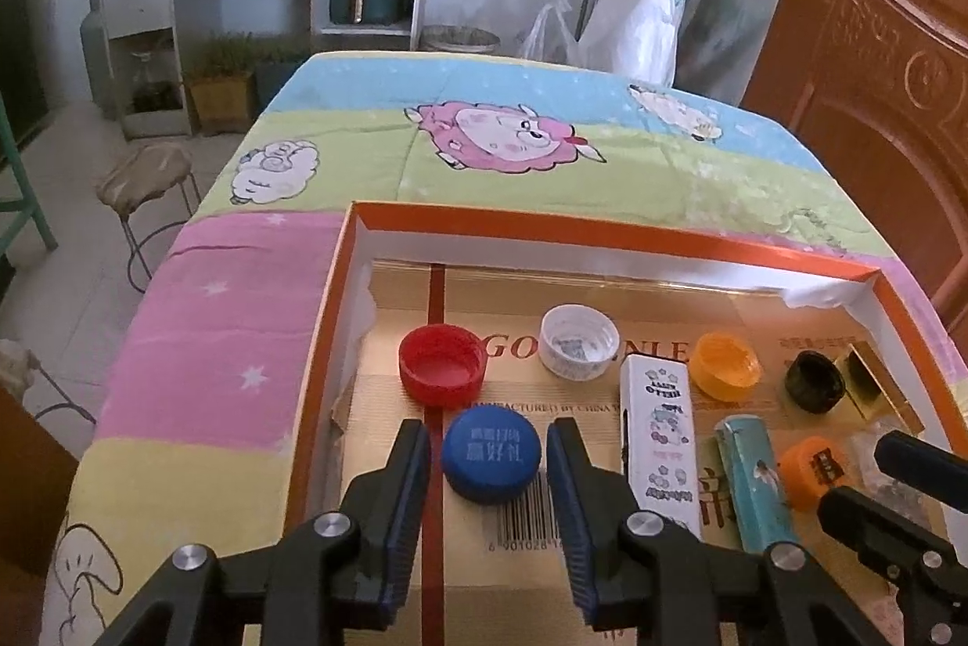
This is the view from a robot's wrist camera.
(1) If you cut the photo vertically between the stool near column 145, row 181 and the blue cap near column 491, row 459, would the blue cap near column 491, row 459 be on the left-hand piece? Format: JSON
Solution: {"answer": "no"}
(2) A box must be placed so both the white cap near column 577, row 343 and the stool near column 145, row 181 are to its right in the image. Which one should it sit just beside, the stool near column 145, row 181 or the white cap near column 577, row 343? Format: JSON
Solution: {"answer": "the stool"}
